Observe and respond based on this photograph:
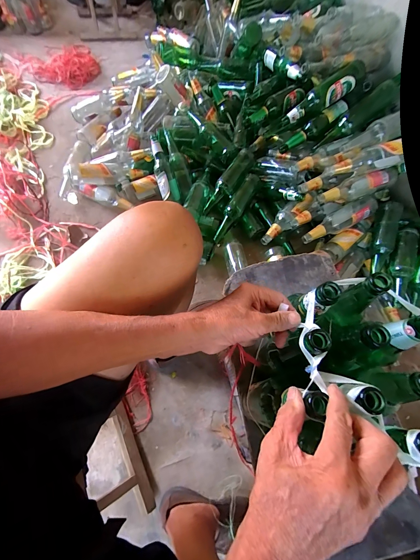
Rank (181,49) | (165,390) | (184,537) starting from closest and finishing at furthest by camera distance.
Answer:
1. (184,537)
2. (165,390)
3. (181,49)

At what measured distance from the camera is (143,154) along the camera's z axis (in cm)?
95.0

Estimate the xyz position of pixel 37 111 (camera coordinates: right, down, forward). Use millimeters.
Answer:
(-848, -830, 1231)

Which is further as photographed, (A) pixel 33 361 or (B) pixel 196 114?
(B) pixel 196 114

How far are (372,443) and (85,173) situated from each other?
3.294ft

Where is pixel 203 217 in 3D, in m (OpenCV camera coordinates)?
(-0.023, -0.219, 0.876)

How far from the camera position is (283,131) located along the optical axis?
910 millimetres

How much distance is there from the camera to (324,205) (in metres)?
0.903

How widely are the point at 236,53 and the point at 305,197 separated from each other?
772mm

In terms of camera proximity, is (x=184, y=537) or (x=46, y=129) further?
(x=46, y=129)

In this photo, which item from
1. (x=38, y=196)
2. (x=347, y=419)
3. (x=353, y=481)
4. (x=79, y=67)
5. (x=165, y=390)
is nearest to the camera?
(x=353, y=481)

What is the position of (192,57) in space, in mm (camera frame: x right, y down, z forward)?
(-82, -1067, 1202)

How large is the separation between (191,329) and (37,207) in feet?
3.310

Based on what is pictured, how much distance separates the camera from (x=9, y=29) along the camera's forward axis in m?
1.662

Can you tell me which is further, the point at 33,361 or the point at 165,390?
the point at 165,390

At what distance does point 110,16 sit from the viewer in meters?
1.814

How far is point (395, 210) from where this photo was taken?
0.837 metres

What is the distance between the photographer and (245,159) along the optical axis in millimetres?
910

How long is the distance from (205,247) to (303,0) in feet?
3.678

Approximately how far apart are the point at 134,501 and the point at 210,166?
1065mm

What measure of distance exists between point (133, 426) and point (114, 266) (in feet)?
1.872

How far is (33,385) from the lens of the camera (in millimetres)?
239

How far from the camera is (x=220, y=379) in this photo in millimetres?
726
